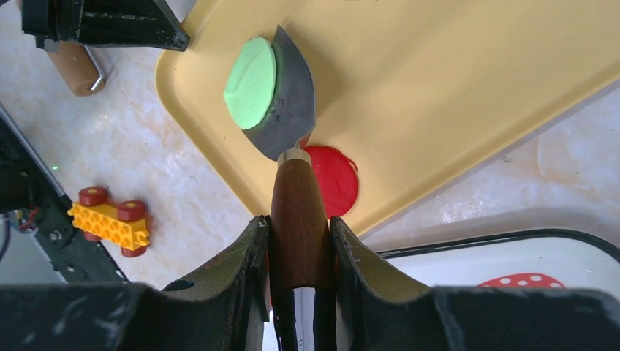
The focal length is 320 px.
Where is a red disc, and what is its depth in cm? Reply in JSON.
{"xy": [338, 178], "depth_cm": 25.3}
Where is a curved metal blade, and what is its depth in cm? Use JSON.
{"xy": [293, 95], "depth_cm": 21.7}
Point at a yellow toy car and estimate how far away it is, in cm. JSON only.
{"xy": [110, 221], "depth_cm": 35.1}
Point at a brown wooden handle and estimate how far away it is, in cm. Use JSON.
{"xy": [297, 193], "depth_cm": 13.6}
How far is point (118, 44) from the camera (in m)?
0.226
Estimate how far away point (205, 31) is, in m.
0.267
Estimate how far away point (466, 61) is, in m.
0.202
